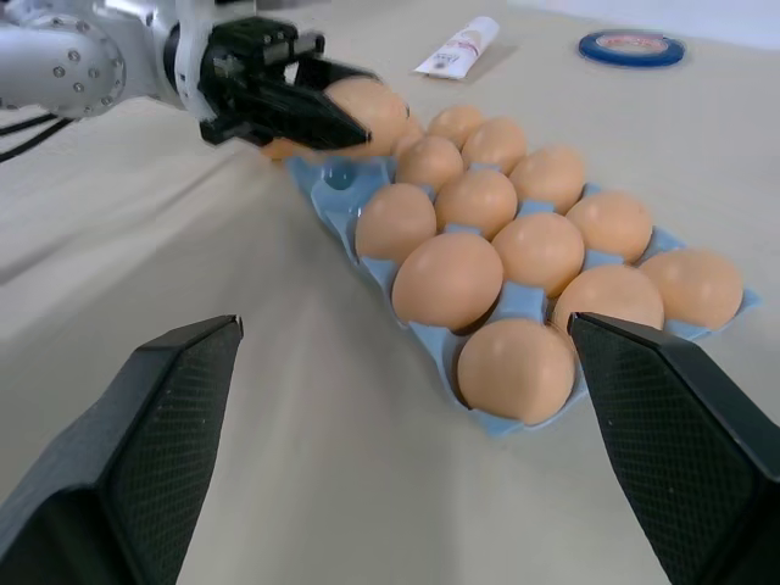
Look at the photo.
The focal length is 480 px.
What's the egg at [447, 280]'s width (cm)? Answer: 4.5
